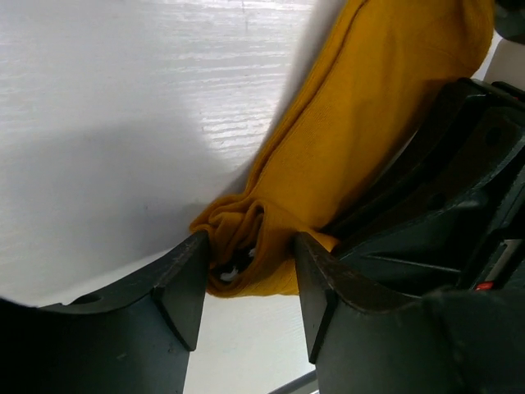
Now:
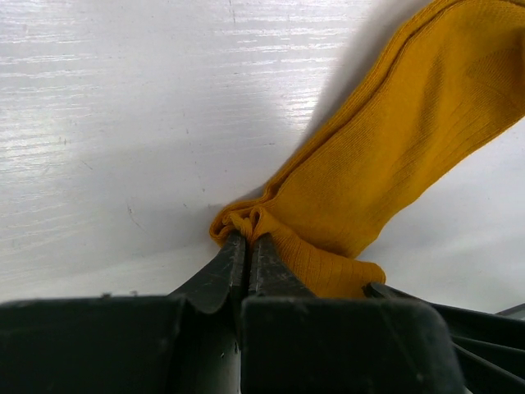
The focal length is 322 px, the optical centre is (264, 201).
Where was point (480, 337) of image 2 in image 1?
moved
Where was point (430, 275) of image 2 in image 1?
hidden
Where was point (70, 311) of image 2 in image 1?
on the gripper
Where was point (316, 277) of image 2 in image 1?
hidden
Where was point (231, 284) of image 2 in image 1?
on the gripper
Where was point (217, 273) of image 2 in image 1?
on the gripper
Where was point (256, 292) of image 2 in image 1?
on the gripper
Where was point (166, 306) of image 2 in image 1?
on the gripper
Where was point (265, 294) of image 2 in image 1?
on the gripper
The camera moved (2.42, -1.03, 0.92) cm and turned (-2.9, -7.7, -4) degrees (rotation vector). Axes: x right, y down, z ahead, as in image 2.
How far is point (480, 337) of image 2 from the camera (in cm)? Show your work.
Match in image 1: it moved, so can't triangulate
Depth by eye ≈ 13.7 cm
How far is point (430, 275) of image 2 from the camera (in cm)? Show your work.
Match in image 1: hidden, so can't triangulate
Depth by eye ≈ 24.0 cm
